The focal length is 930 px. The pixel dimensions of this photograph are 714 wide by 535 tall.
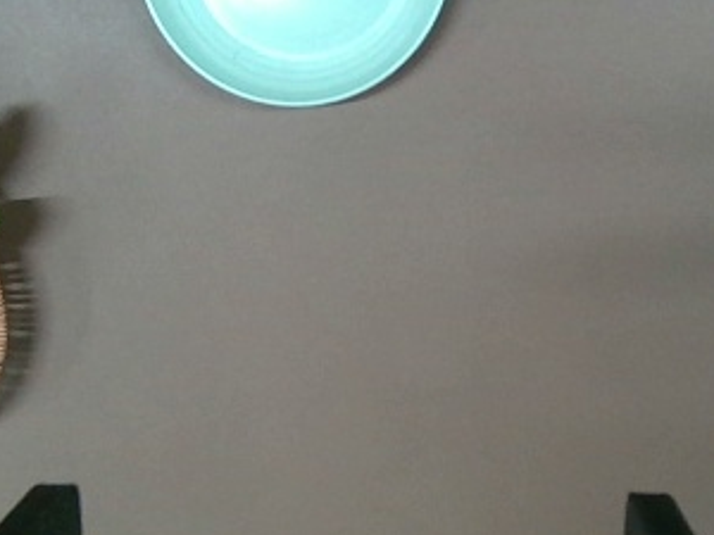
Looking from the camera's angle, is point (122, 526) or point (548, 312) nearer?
point (548, 312)

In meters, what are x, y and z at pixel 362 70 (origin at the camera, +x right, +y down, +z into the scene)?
(0.004, -0.127, 0.586)

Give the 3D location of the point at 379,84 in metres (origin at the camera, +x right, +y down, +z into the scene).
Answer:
(0.015, -0.121, 0.603)

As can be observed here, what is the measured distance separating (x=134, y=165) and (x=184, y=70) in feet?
0.242

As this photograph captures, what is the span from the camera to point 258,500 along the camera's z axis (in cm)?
68.6

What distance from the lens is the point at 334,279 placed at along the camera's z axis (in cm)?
64.0

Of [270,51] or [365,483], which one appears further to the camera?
[365,483]

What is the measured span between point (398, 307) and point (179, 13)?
0.800 ft

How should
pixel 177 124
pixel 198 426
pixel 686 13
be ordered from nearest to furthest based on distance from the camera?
pixel 686 13 < pixel 177 124 < pixel 198 426

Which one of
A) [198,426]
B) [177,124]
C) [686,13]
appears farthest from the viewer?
[198,426]

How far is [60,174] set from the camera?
636 mm

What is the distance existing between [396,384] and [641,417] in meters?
0.174

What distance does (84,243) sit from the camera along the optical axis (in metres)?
0.647

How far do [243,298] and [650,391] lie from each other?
29.1 cm

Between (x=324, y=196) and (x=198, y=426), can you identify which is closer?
(x=324, y=196)

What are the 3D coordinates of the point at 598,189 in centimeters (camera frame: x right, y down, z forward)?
(16.3, -5.3, 61.0)

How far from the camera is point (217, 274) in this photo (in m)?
0.645

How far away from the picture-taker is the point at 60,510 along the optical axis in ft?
0.490

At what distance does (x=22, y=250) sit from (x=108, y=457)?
161 millimetres

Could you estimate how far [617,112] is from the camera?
0.597 metres

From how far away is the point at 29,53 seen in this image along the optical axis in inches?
24.27

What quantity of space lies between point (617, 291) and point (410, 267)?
0.143 metres

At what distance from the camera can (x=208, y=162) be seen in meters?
0.626
